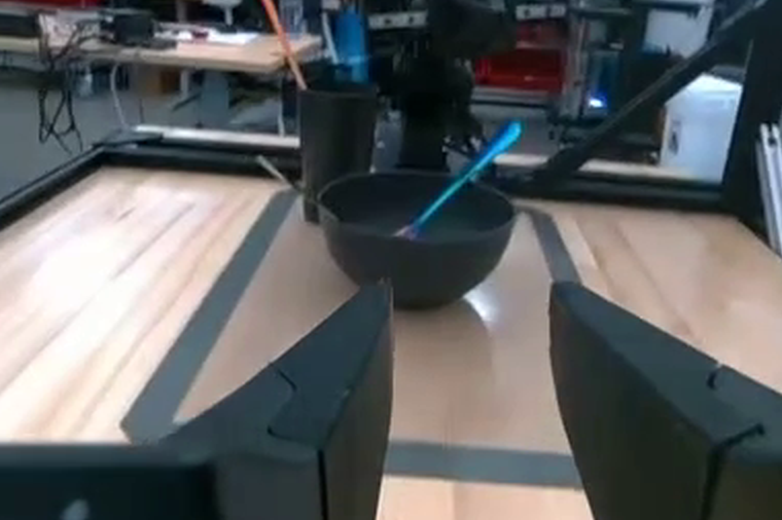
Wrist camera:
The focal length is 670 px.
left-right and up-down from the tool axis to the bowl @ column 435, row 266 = 0.002 m to the right, then 0.138 m down
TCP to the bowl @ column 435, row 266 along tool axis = 0.310 m
